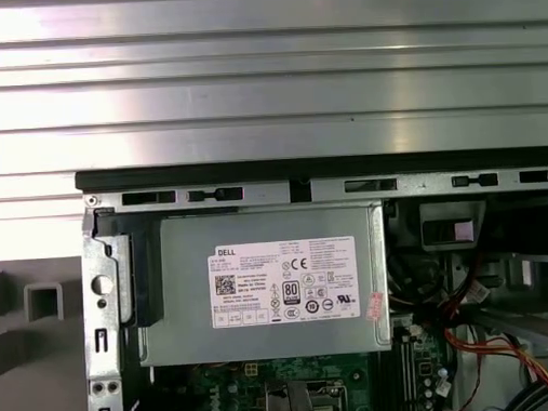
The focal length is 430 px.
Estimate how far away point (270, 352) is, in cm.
22.1
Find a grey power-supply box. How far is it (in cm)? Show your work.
Pixel: (284, 282)
Edge pixels: (163, 290), (385, 275)
Span in the image = √((385 − 163)² + (290 − 275)²) = 223 px
Real span ≈ 11.6 cm
Depth = focal length × real span ÷ span in the image = 430 × 11.6 ÷ 223 = 22.4 cm
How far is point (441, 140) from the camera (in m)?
0.388
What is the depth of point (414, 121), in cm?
38.9
